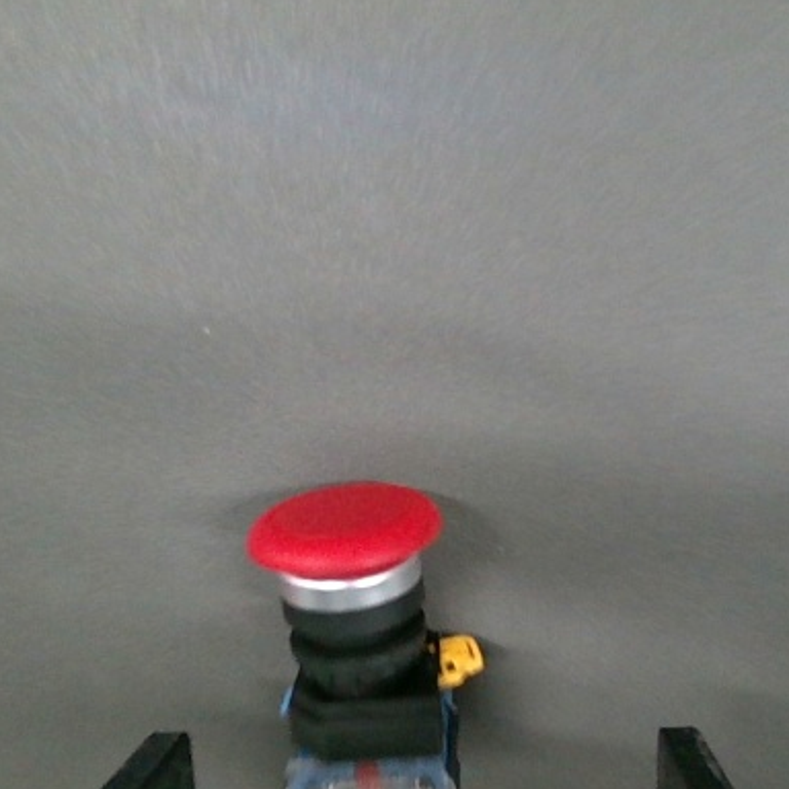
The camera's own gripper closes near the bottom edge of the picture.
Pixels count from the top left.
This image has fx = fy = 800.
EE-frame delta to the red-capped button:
left 1.4 cm, up 5.4 cm and back 0.6 cm
